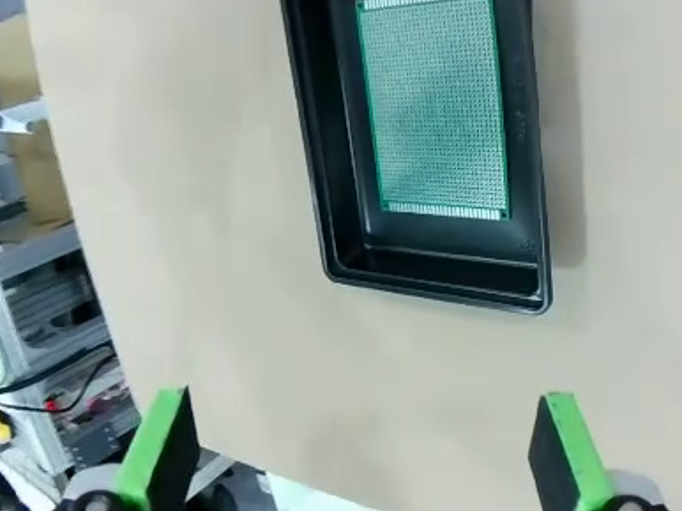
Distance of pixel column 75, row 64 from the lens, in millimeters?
509 mm
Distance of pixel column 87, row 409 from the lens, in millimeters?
1729 mm
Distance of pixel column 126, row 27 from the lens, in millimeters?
449 mm
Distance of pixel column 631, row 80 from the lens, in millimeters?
256 mm
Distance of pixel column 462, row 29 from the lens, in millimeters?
294 mm
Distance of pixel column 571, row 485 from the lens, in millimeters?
106 mm
